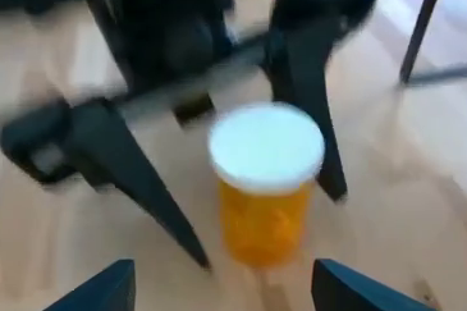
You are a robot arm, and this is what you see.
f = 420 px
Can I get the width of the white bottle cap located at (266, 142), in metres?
0.045 metres

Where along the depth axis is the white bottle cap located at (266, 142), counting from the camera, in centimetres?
16.5 centimetres

